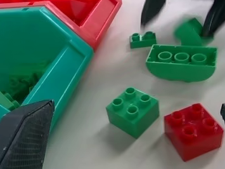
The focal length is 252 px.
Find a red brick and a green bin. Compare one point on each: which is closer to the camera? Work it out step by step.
Red brick: at (194, 131), depth: about 17.5 cm
Green bin: at (70, 58), depth: about 23.4 cm
Comparison: 17.5 < 23.4
Closer: red brick
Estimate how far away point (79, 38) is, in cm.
25.0
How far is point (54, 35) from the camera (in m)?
0.249
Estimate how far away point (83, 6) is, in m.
0.327
